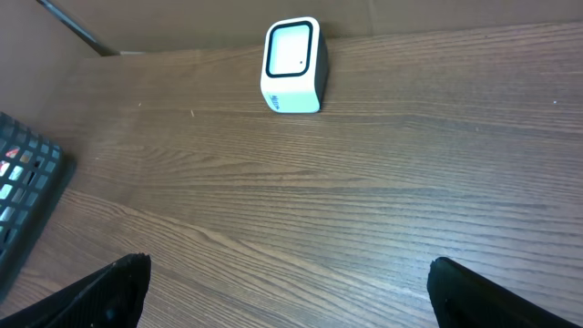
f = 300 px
* **fingers to the small white box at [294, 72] forward along the gripper's pointing direction:** 37.7 centimeters
* **the small white box left/right from fingers:** 0.6 centimeters to the right
